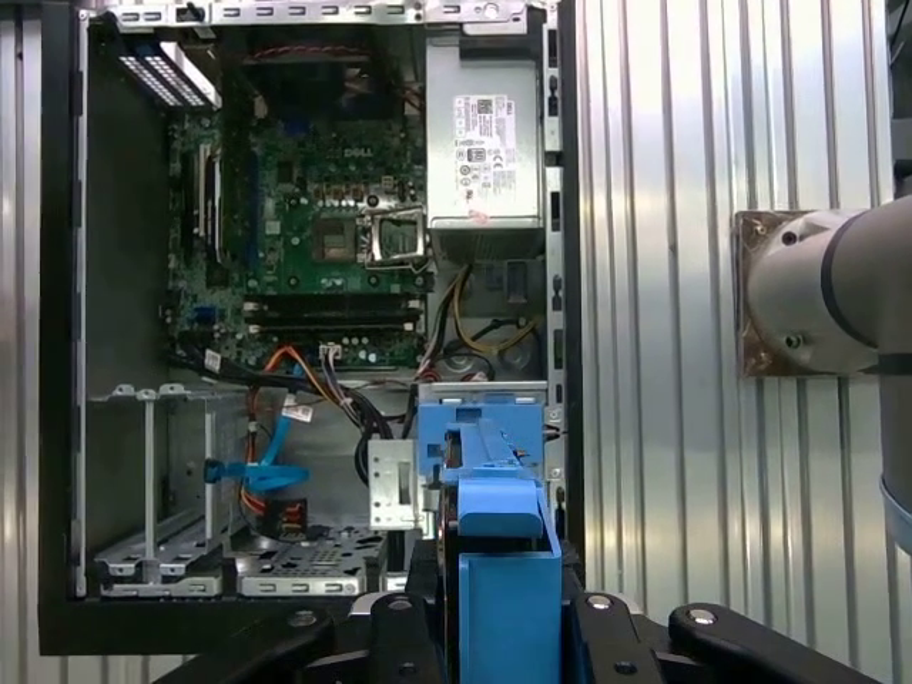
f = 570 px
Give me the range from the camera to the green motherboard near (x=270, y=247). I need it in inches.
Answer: Approx. 20.8 inches
